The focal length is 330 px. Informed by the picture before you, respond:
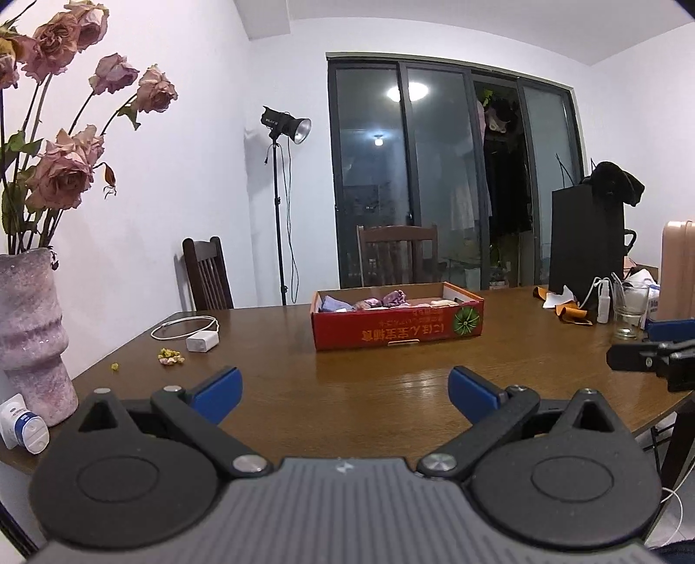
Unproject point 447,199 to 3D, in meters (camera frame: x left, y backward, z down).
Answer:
(-0.769, -2.338, -0.702)

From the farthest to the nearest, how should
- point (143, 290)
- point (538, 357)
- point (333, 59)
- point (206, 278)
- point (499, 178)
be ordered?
1. point (499, 178)
2. point (333, 59)
3. point (206, 278)
4. point (143, 290)
5. point (538, 357)

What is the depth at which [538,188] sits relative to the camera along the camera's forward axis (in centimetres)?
229.9

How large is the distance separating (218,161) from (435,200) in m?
1.582

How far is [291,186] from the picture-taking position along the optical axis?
83.07 inches

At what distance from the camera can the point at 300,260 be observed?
2206mm

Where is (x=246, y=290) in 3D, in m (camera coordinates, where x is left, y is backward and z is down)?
(0.620, -1.954, -0.007)

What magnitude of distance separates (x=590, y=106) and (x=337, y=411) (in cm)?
344.8

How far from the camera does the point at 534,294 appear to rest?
84.9cm

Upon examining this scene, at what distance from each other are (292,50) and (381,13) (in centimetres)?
79.5

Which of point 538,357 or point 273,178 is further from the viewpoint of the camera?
point 273,178

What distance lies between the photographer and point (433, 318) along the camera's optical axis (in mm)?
576

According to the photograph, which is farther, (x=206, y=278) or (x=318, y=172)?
(x=318, y=172)

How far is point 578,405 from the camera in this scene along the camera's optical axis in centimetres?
7.2

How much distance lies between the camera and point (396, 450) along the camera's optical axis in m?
0.292

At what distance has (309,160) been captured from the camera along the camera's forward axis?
6.864 ft

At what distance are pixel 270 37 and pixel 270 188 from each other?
1.276 m

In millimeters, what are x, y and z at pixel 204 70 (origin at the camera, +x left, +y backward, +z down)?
(643, -1116, -999)

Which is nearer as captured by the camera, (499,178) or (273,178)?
(273,178)

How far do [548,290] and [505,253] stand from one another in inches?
95.17

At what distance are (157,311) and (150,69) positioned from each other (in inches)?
26.90

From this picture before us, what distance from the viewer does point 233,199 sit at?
1731 millimetres

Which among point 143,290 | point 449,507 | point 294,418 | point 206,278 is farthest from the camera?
point 206,278
